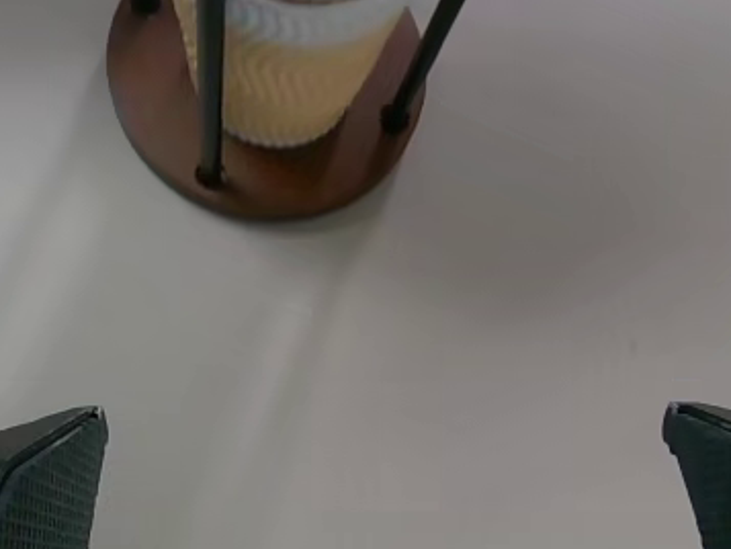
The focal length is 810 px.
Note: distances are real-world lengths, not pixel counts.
**Question:** Tell me the distance between the spot at (181, 238) and the spot at (277, 56). Tell me briefly.
**Answer:** Just about 78mm.

**Question:** How much distance separates the camera from the spot at (117, 60)? Tell me briefly.
**Answer:** I'd say 255mm.

**Question:** Distance of the spot at (365, 123) from the lens? Tell me briefly.
**Answer:** About 264mm from the camera.

**Question:** Is the spot at (177, 105) nearer to the camera than the spot at (277, 56), or the other way round? Tell me briefly.
**Answer:** The spot at (277, 56).

**Question:** Based on this photo, what's the distance between the spot at (117, 60) and the spot at (365, 123)? Tell me briefly.
**Answer:** About 81mm.

